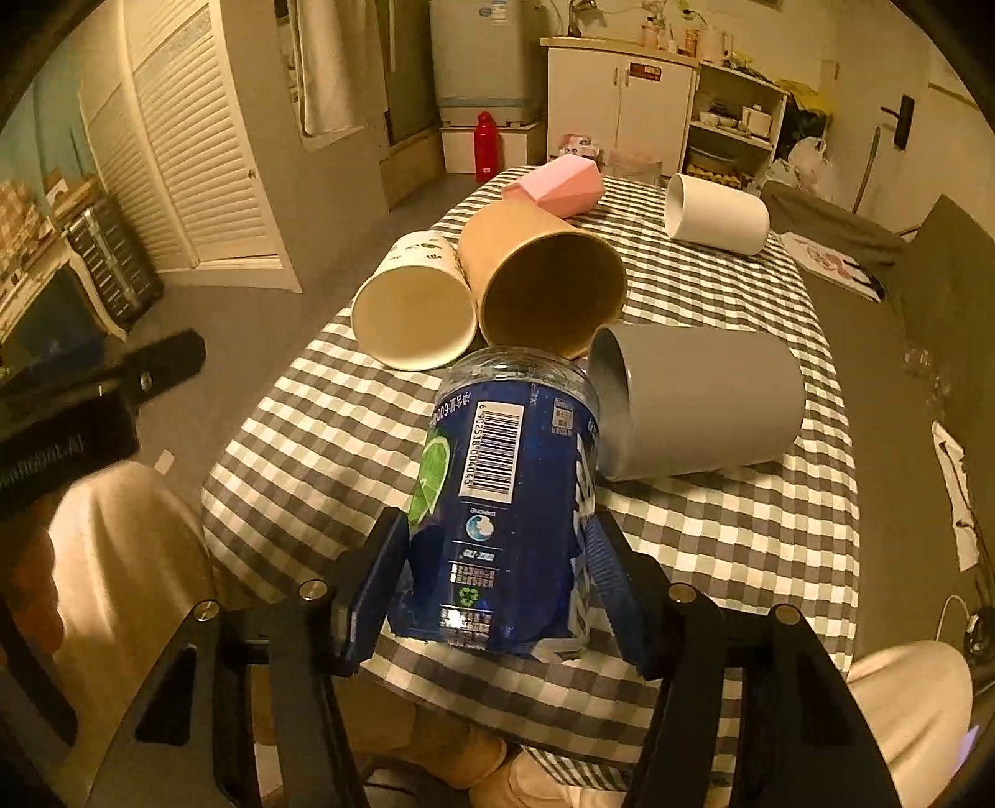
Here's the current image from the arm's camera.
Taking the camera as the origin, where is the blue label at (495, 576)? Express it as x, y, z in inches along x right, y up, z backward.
[0.0, -1.7, -3.8]
